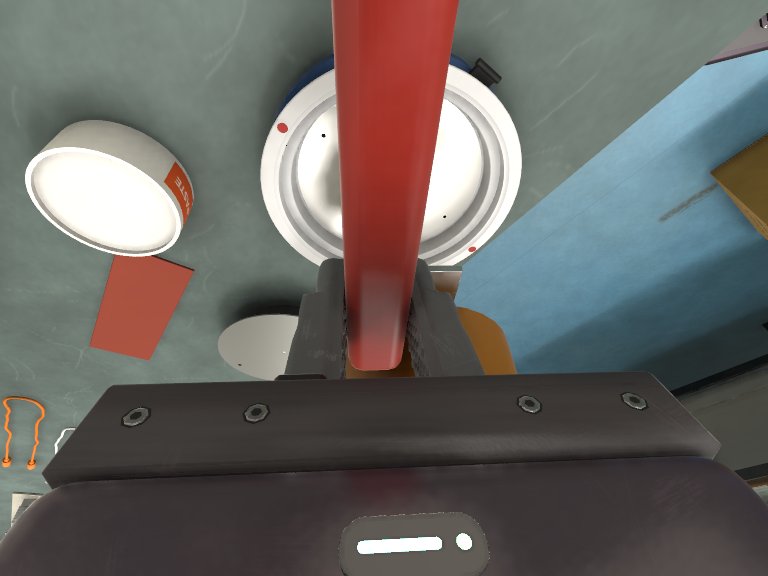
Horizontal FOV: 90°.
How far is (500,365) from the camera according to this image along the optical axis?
17.9 cm

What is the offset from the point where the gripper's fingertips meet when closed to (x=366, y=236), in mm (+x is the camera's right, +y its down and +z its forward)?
(0, -9, -65)

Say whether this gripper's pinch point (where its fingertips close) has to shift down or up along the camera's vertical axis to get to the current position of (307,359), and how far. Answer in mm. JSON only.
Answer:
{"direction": "down", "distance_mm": 23}

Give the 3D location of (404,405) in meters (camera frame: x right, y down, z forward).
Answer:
(0.004, 0.022, 0.071)

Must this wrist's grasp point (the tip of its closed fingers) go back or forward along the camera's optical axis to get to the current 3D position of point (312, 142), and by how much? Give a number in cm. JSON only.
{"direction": "forward", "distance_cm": 12.3}

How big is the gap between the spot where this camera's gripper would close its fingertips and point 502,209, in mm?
191

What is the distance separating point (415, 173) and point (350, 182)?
1.5 centimetres

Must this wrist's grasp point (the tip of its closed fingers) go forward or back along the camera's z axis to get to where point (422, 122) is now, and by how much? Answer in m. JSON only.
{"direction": "back", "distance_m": 0.087}

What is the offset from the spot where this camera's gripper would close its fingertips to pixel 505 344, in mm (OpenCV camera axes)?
(68, 33, 35)

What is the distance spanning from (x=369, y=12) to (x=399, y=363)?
132mm

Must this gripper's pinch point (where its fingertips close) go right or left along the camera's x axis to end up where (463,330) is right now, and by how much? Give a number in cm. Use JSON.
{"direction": "right", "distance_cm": 2.8}

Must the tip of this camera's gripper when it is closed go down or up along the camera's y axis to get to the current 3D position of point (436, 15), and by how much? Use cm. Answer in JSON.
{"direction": "up", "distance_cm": 4.1}

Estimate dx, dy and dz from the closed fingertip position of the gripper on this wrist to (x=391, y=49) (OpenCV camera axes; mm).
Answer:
(6, -37, -98)

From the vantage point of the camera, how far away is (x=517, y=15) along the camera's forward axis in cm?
24.2

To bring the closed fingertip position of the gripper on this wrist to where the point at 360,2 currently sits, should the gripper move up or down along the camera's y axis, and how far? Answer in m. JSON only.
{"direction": "up", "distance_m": 0.042}

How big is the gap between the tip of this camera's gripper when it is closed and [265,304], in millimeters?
314

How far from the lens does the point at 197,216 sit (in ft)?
1.136

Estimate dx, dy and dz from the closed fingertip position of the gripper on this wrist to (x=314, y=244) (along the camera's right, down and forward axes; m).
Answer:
(-0.058, -0.035, 0.177)

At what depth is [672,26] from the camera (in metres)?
0.252
